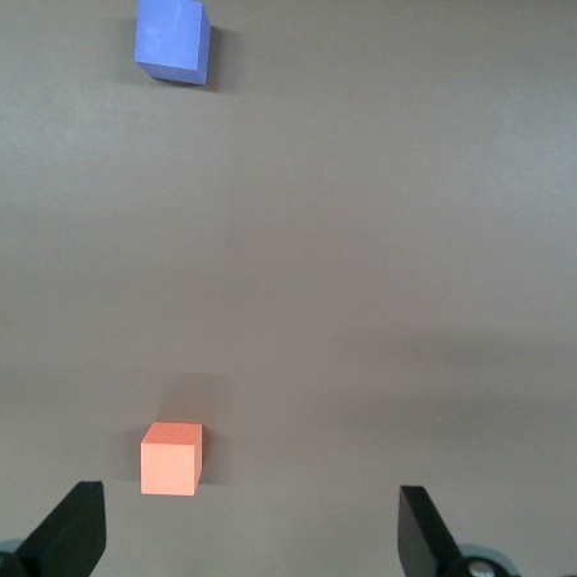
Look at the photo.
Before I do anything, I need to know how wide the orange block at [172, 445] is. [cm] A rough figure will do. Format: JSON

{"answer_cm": 7}

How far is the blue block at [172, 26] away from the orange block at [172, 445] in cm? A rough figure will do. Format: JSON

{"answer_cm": 43}

